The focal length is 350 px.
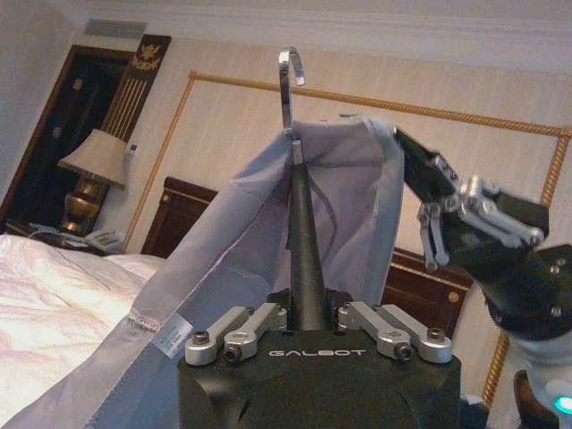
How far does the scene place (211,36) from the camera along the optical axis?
104.42 inches

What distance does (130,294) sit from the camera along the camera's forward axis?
1186 mm

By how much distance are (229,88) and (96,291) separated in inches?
70.07

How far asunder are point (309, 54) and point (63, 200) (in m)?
2.660

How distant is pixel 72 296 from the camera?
1.120 meters

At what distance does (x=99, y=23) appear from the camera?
125.25 inches

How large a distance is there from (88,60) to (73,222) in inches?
68.25

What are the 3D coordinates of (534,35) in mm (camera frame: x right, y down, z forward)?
(1293, -963, 1830)

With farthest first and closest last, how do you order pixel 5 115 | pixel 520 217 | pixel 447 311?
pixel 5 115 → pixel 447 311 → pixel 520 217

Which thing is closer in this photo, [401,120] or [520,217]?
[520,217]

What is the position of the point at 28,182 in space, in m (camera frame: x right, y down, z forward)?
(-2.328, -0.327, 3.130)

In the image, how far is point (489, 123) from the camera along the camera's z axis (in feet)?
5.994

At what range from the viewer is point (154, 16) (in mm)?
2922

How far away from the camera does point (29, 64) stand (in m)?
3.034

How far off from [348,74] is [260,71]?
2.036 ft

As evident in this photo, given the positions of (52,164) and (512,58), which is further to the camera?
(52,164)

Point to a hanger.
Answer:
(299, 232)

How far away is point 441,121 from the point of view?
1.921m
